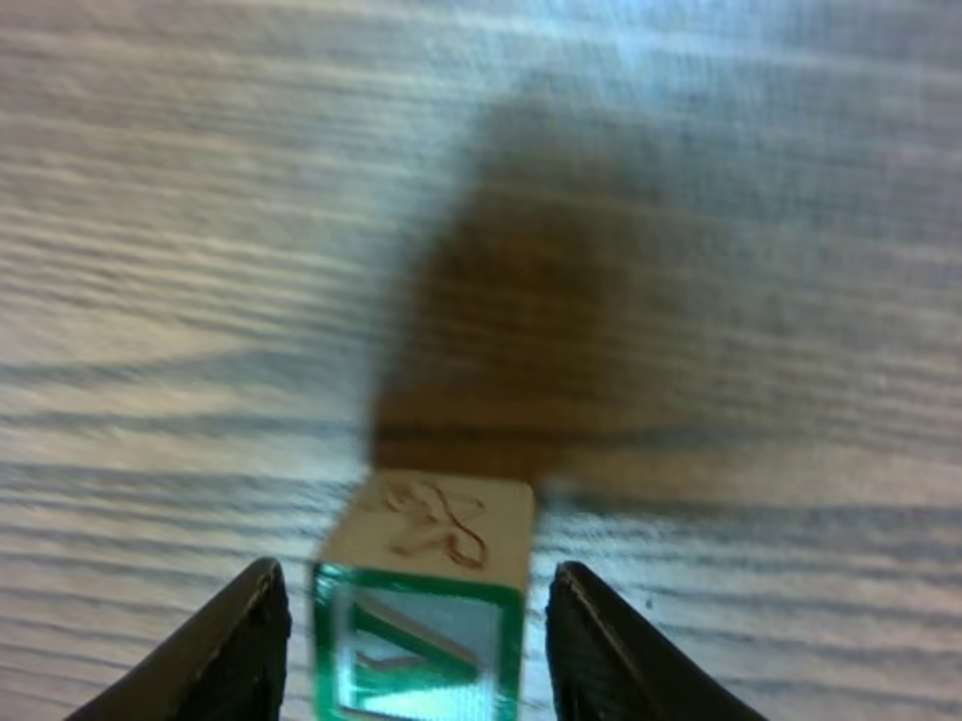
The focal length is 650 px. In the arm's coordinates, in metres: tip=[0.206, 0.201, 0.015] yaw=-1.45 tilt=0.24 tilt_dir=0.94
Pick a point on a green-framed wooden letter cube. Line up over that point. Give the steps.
Green-framed wooden letter cube: at (423, 559)
Spot straight below the gripper: (413, 596)
Gap right in the picture: about 0.002 m
Gap up in the picture: about 0.008 m
Picture right, in the arm's axes = (cos(yaw), sin(yaw)) = (cos(-1.45), sin(-1.45)) = (0.121, -0.993)
Picture up, in the arm's axes = (-sin(yaw), cos(yaw)) = (0.993, 0.121)
Move = gap right * picture right + gap up * picture up = 0.002 * (0.121, -0.993) + 0.008 * (0.993, 0.121) = (0.008, -0.001) m
New position = tip + move = (0.206, 0.201) + (0.008, -0.001) = (0.214, 0.200) m
Distance to move = sqrt(0.008^2 + (-0.001)^2) = 0.008 m
Lined up before moving (within 0.02 m)? 0.008 < 0.02, so yes
